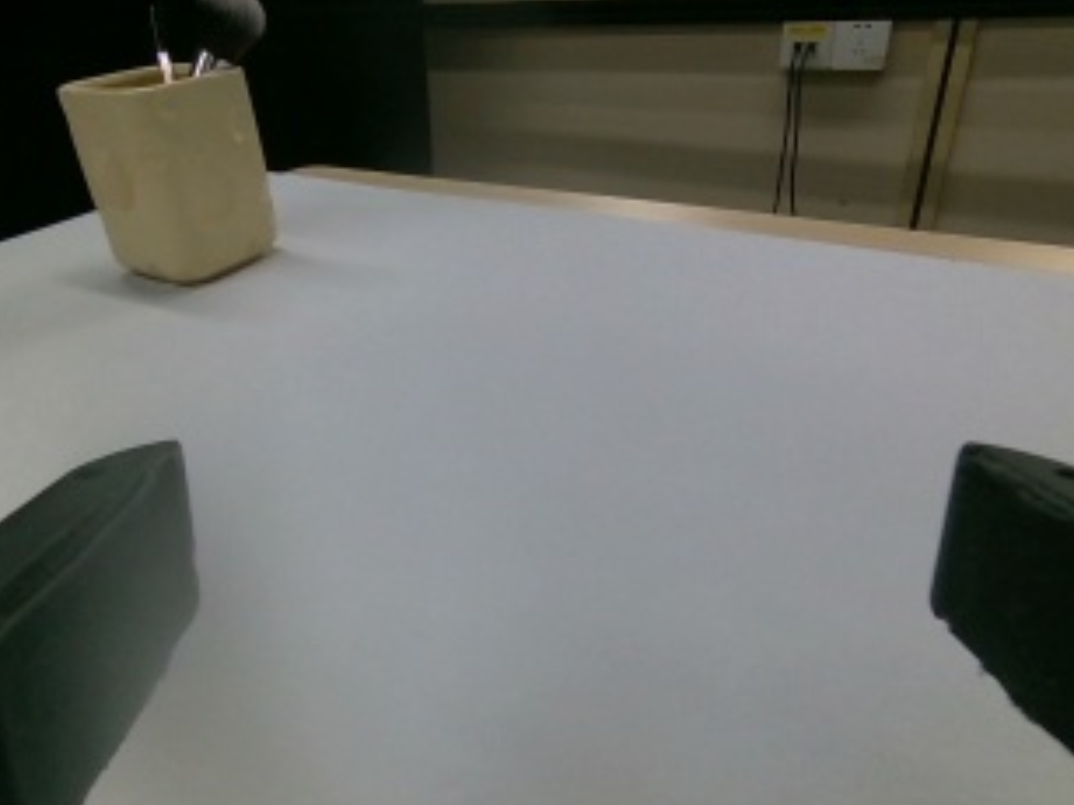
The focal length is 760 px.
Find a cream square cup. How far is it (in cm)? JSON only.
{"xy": [173, 166], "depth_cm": 40.6}
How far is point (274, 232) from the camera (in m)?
0.473
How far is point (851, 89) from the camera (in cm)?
131.5
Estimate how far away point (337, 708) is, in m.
0.187
